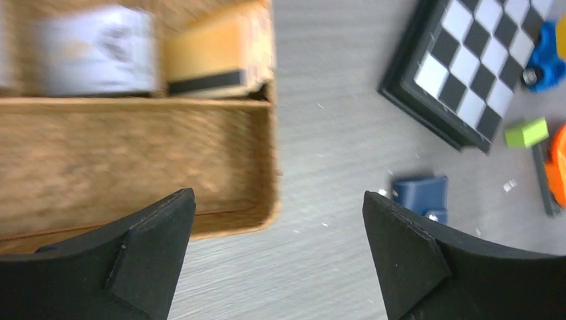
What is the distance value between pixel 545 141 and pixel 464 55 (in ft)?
0.815

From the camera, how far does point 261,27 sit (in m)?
0.219

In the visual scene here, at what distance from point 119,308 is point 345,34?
31.8 cm

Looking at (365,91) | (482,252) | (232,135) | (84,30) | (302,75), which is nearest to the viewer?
(482,252)

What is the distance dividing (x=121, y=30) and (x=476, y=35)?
14.40 inches

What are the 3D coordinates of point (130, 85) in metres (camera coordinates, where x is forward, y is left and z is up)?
(0.199, 0.106, 0.053)

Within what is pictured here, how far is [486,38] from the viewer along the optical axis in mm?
338

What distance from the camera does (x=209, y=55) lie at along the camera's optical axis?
0.229 metres

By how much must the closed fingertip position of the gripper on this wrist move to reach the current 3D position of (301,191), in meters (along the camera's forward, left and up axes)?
(0.163, -0.023, -0.014)

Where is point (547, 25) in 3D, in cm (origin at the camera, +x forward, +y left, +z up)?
(38.0, -35.1, 17.9)

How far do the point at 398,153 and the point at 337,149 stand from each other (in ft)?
0.283

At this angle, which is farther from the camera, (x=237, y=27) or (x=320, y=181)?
(x=320, y=181)

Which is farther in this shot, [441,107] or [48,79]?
[441,107]

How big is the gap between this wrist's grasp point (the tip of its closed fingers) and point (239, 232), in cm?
9.3

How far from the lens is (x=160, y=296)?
107 mm

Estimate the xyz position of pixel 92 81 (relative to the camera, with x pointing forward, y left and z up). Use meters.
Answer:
(0.203, 0.135, 0.056)

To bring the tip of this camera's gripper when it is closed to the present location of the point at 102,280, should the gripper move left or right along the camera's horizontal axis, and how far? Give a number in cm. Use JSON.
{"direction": "left", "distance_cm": 4.3}

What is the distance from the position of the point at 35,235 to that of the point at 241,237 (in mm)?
171

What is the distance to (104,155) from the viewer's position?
24.5cm

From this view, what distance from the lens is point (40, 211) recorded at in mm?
232

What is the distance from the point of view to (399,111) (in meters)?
0.349

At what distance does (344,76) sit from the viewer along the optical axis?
0.319 metres

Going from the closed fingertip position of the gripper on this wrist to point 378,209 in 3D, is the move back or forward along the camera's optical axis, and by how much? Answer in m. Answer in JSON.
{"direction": "back", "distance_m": 0.025}

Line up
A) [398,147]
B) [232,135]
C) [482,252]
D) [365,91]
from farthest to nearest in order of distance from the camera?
[398,147]
[365,91]
[232,135]
[482,252]

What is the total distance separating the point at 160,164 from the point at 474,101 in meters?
0.354

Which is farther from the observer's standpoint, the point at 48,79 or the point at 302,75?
the point at 302,75

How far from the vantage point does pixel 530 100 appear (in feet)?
1.410
